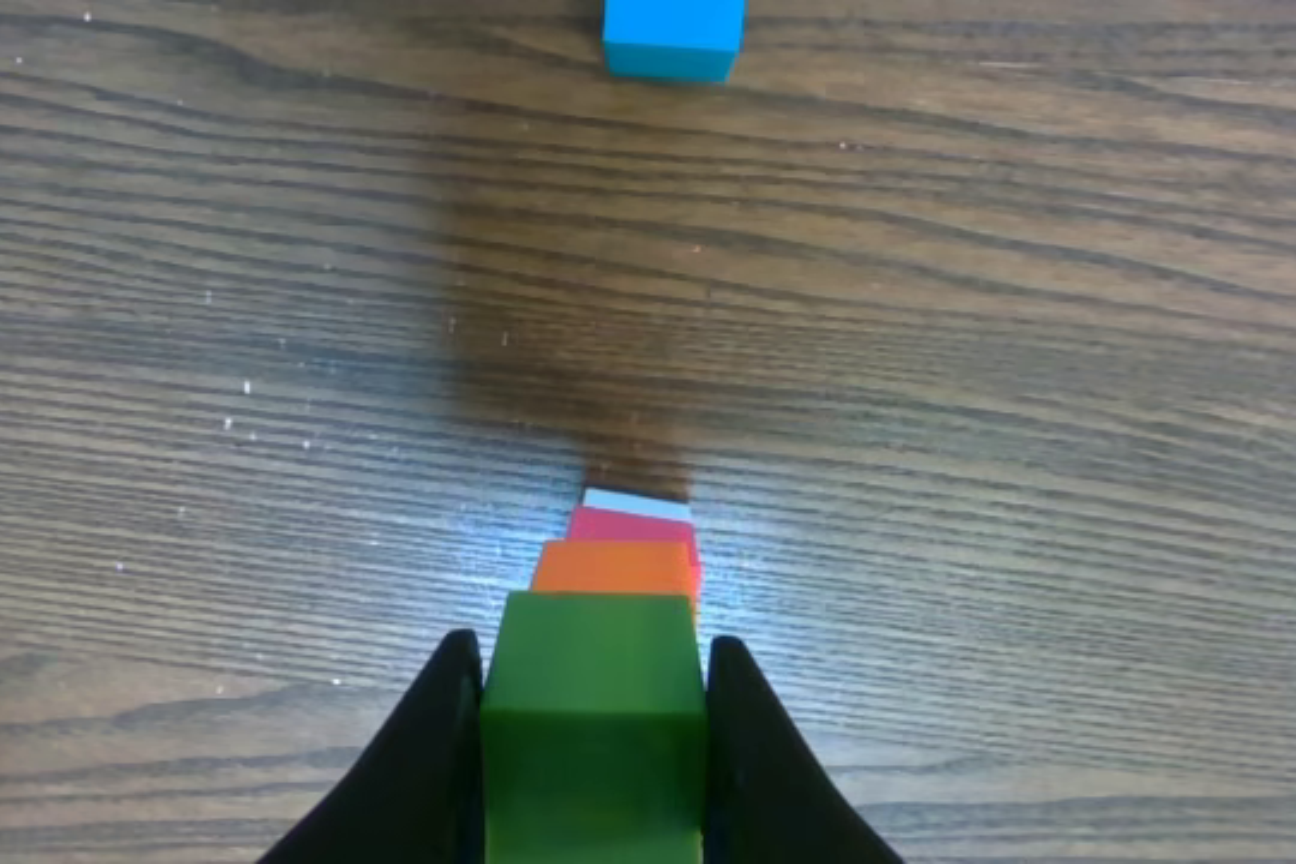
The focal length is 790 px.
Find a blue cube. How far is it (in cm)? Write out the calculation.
Location: (673, 37)
Endpoints: (603, 40), (740, 40)
Size in the image = 740 - 603 = 137 px
Physical size: about 2.5 cm
Depth = focal length * physical size / size in the image = 790 * 2.5 / 137 = 14.4 cm
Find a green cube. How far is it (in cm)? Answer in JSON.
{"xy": [591, 716], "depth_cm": 7.9}
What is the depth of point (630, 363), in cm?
18.6
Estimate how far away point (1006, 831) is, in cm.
20.6
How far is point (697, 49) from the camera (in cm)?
14.7
